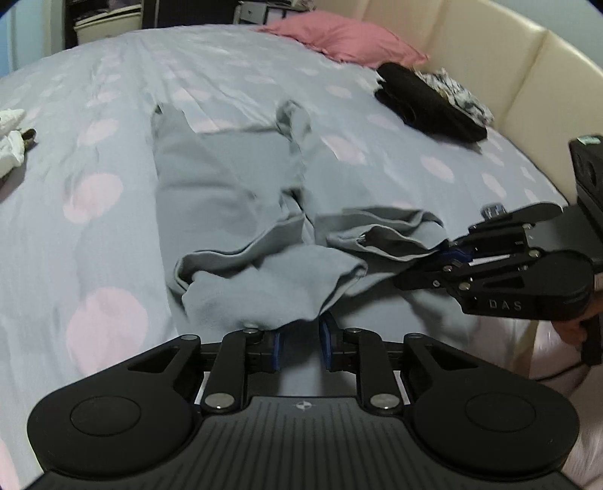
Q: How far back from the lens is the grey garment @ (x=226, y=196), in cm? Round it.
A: Approx. 22 cm.
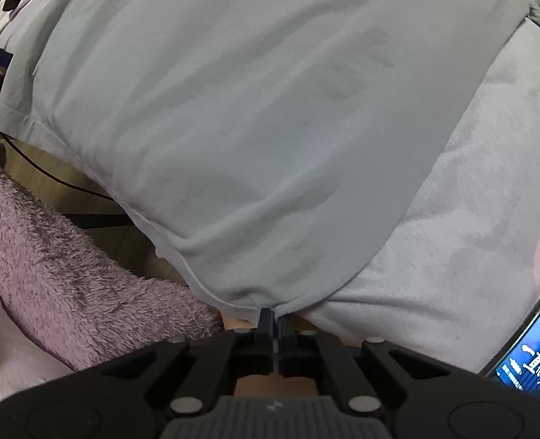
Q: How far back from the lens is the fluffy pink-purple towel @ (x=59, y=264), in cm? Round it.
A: Approx. 23 cm.
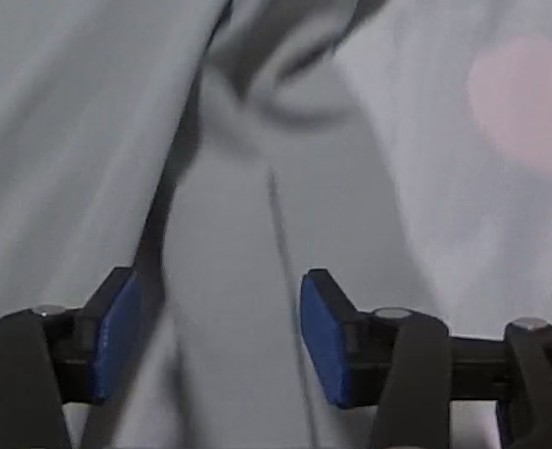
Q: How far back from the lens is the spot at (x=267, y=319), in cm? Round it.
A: Approx. 20 cm.
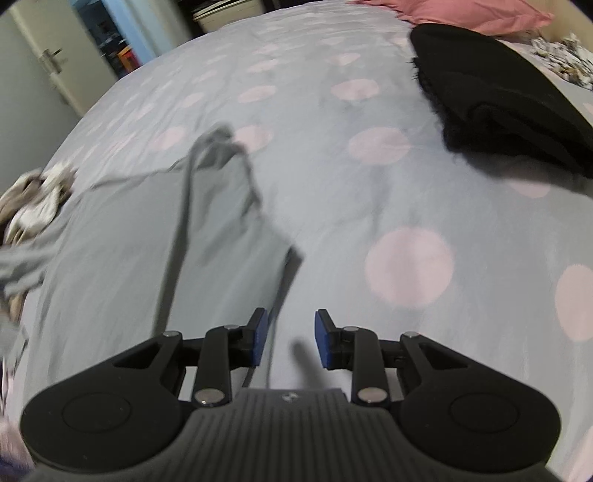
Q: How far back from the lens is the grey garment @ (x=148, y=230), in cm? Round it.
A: Approx. 31 cm.
